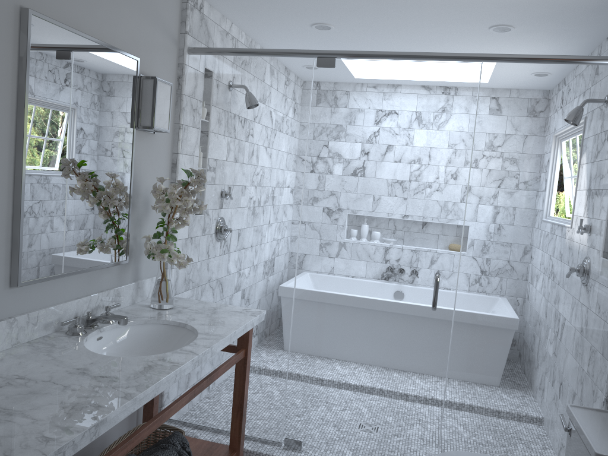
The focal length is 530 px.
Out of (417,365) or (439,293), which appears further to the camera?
(439,293)

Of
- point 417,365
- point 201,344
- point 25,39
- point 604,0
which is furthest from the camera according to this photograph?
point 417,365

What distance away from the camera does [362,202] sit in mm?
6957

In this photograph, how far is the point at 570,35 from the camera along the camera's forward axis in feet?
10.1

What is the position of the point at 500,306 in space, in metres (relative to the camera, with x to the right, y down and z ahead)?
(2.29, 0.91, 6.13)

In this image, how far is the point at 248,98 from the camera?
6539mm

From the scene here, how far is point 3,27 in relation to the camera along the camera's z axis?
1750 millimetres

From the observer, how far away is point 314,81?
793 centimetres

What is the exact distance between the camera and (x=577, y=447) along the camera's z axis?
2045mm

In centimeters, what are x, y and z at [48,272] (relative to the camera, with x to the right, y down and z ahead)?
(-99, 17, 204)

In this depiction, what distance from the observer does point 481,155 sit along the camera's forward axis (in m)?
7.01

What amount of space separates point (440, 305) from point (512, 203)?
1.68 m

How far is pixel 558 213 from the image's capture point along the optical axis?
1346 centimetres

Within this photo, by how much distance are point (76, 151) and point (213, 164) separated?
160 inches

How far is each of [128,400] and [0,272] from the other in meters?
0.71

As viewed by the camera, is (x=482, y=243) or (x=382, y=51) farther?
(x=482, y=243)

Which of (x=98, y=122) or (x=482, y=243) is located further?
(x=482, y=243)

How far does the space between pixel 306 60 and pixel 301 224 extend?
7.57ft

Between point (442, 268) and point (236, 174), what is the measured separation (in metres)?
2.76

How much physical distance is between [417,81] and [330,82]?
1.28 meters

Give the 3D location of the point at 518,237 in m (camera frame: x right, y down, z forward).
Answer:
(2.69, 0.12, 6.59)

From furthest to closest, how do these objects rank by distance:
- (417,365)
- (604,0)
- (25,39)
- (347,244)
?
(347,244), (417,365), (604,0), (25,39)

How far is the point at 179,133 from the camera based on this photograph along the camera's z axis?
2.90 m
